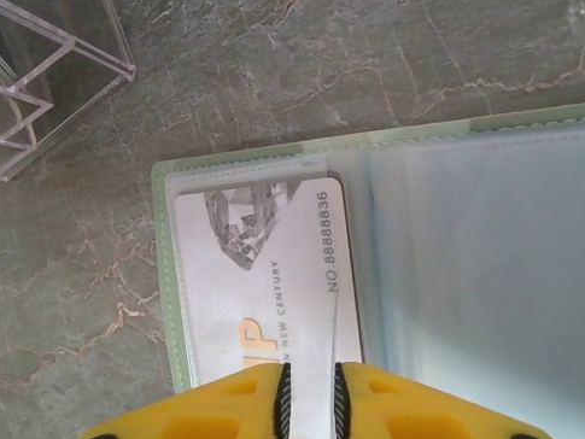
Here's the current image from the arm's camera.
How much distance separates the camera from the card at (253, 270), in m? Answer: about 0.129 m
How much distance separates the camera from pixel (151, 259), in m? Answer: about 0.166 m
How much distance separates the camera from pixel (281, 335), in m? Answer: about 0.127 m
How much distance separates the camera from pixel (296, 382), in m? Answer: about 0.126 m
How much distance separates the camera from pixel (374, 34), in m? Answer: about 0.113 m
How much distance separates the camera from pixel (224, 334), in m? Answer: about 0.138 m
